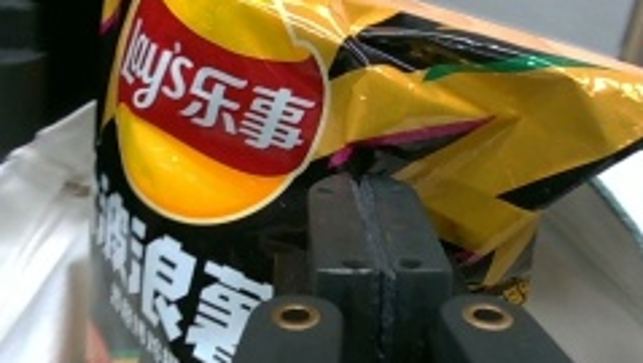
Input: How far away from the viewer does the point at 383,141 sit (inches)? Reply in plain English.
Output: I'd say 5.0 inches.
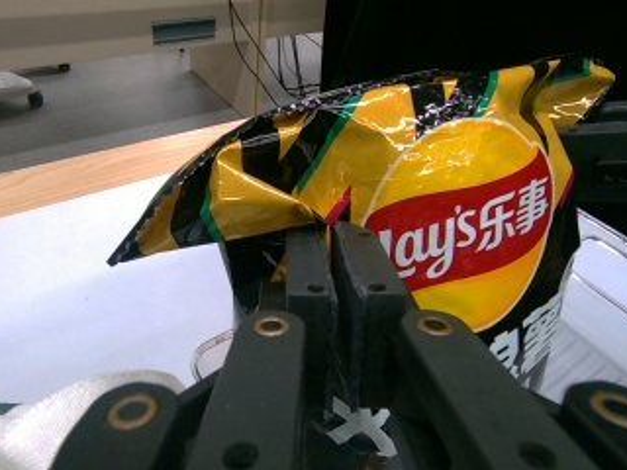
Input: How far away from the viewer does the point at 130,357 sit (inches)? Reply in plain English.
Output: I'd say 9.5 inches.
